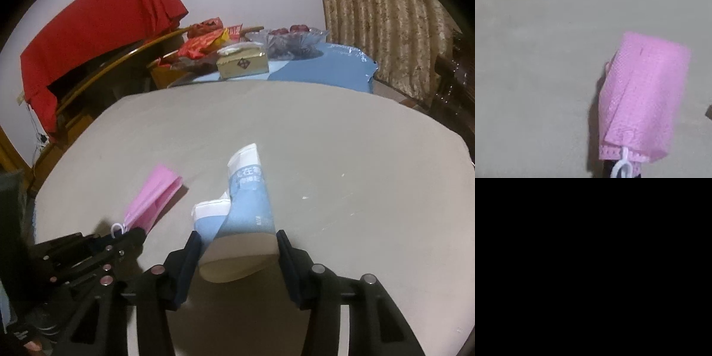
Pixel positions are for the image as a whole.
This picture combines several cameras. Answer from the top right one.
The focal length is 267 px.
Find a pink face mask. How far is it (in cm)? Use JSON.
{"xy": [645, 102], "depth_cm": 12.0}
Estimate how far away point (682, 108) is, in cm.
15.2
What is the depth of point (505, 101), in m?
0.151
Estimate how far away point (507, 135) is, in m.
0.138
